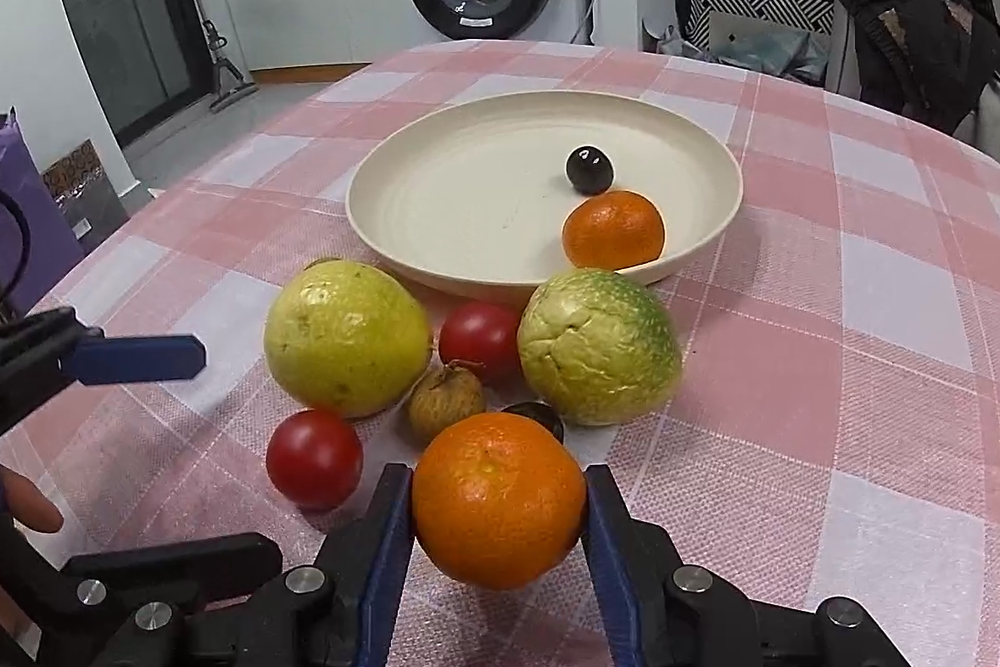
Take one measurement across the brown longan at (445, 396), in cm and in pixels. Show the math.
True span ≈ 2.6 cm
Edge pixels: (406, 419), (478, 378)
Span in pixels = √((478 − 406)² + (419 − 378)²) = 83 px
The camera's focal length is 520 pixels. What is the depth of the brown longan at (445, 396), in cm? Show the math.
Distance = focal length × true span / span in pixels = 520 × 2.6 / 83 = 16.3 cm
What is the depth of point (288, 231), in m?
0.28
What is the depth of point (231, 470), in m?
0.17
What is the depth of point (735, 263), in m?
0.22
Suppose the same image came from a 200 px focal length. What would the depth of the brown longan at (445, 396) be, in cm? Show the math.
Distance = focal length × true span / span in pixels = 200 × 2.6 / 83 = 6.3 cm
